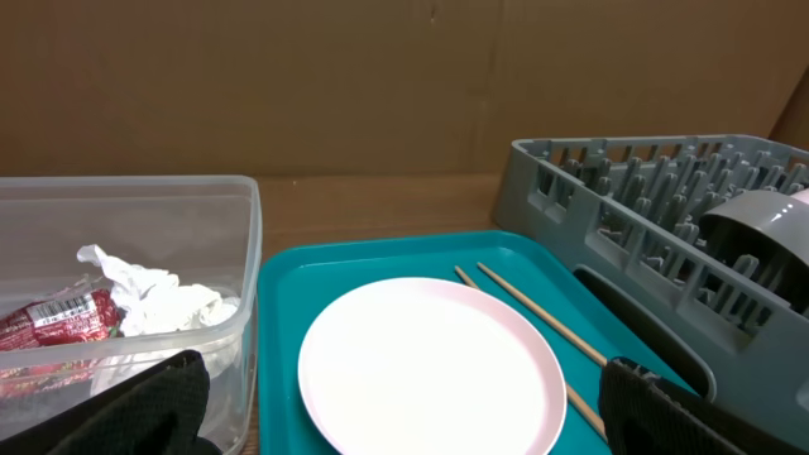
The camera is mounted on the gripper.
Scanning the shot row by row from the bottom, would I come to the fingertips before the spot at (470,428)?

No.

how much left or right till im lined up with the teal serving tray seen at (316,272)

Left by 87 mm.

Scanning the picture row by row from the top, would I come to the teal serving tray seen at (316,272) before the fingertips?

Yes.

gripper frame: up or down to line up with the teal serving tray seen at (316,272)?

Down.

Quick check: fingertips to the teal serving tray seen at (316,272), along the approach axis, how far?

270 mm.

